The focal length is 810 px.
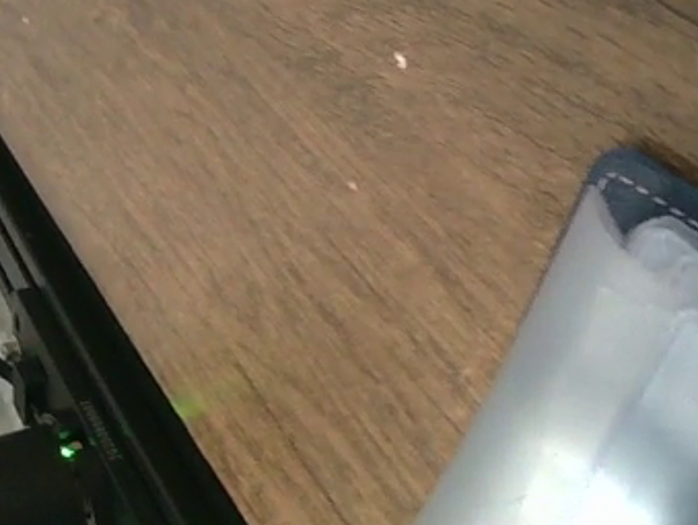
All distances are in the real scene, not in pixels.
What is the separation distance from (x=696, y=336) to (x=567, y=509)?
34mm

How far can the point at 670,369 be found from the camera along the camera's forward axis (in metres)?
0.095

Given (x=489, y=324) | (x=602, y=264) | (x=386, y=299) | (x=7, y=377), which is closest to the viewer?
(x=602, y=264)

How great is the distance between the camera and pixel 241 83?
199mm

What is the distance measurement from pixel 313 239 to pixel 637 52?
9.1cm

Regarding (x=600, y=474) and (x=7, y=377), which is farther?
(x=7, y=377)

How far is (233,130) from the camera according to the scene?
0.675 feet

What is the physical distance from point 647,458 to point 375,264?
7.9cm

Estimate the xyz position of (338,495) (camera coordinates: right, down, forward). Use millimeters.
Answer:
(-2, 57, 195)

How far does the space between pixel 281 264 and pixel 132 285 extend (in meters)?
0.102

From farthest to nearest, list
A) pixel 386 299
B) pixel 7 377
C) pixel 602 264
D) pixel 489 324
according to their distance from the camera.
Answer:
pixel 7 377, pixel 386 299, pixel 489 324, pixel 602 264

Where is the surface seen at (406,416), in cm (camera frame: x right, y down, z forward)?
(1.2, 3.3, 16.8)

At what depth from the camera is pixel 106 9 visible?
0.259 m

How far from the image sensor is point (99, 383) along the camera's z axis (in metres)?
0.330

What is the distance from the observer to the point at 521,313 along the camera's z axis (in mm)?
136

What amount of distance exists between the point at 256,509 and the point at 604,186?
16.2cm

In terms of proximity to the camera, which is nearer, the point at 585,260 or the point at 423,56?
the point at 585,260

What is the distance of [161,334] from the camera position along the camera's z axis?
10.57 inches

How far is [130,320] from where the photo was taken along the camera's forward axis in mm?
289

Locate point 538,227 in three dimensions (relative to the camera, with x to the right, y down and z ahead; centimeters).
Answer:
(3.1, -0.6, 13.0)

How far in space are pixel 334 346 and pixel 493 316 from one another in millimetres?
53

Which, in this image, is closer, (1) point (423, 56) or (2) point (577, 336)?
(2) point (577, 336)

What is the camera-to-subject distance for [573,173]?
12.2 centimetres
